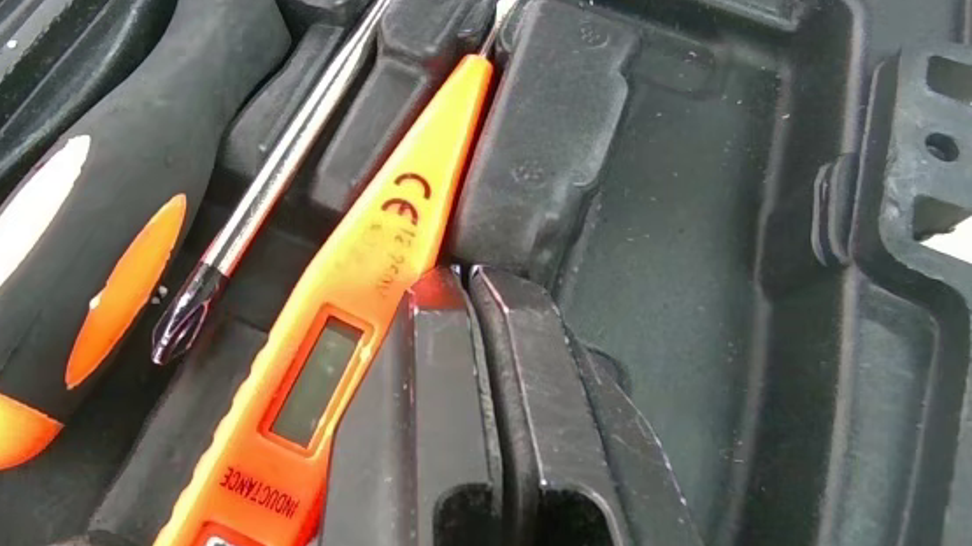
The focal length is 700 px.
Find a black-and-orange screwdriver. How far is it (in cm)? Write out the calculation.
Position in the image: (65, 265)
Opposite edges: (42, 160), (173, 249)
Apparent span = sqrt((173 - 42)**2 + (249 - 160)**2) = 158 px
True span ~ 2.1 cm
Depth = focal length * true span / apparent span = 700 * 2.1 / 158 = 9.3 cm
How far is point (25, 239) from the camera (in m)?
0.09
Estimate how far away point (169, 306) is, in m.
0.09
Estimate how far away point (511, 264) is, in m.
0.10
